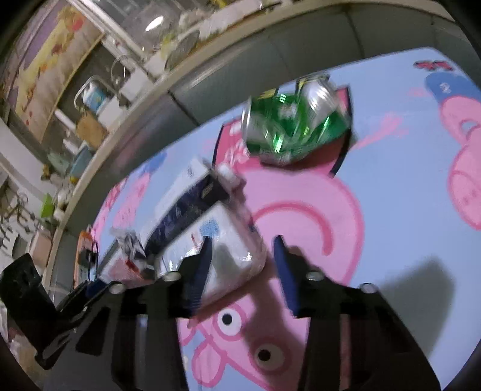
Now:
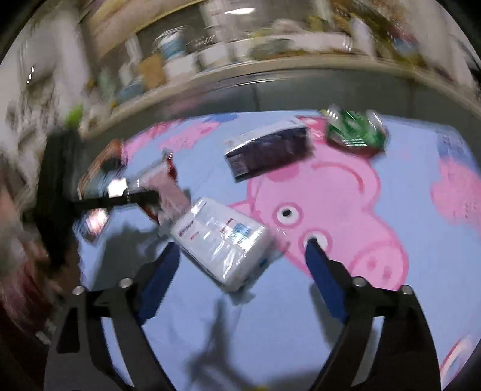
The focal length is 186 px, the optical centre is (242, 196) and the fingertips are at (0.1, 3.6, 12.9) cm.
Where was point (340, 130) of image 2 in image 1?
[266, 142]
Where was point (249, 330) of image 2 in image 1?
out of view
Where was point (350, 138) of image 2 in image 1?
[288, 145]
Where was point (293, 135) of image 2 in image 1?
[199, 194]
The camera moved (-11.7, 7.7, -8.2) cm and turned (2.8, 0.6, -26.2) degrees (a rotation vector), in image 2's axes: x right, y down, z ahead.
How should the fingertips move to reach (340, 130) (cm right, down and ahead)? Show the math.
Same point in image 1: (266, 142)
Lens distortion: too large to triangulate
Depth ≈ 25.1 cm
Right of the camera ≈ 15.5 cm
Down from the camera ≈ -10.5 cm
Offset = (right, down, depth) − fingertips = (15.5, -10.5, 25.1) − (0.1, 3.6, 12.9) = (15.4, -14.1, 12.2) cm
Between the fingers? no
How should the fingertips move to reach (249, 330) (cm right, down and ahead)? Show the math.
Same point in image 1: out of view, so can't triangulate
Depth ≈ 13.4 cm
Right of the camera ≈ 0.6 cm
Down from the camera ≈ 12.0 cm
Offset = (right, down, depth) − fingertips = (0.6, 12.0, 13.4) − (0.1, 3.6, 12.9) = (0.5, 8.4, 0.5) cm
Between the fingers? no
